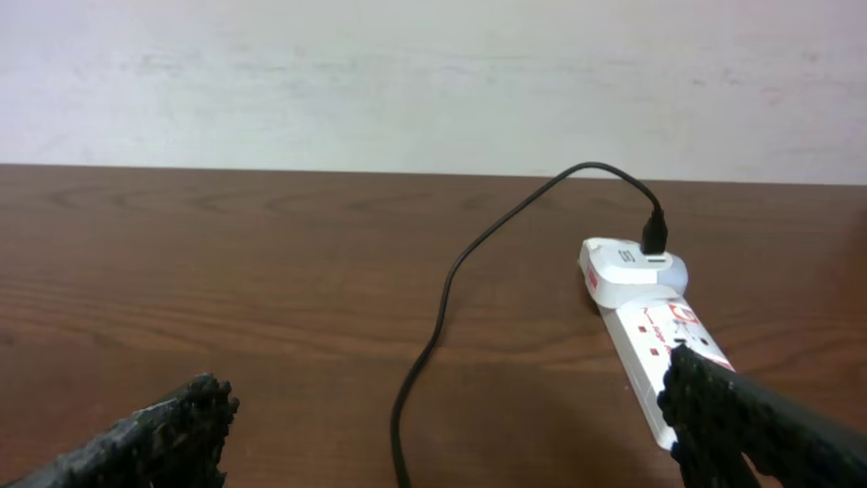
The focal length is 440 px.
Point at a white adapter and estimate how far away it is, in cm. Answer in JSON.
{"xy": [637, 282], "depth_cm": 32.3}
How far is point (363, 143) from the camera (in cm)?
61.3
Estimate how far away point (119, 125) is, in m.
0.62
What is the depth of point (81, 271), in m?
0.42
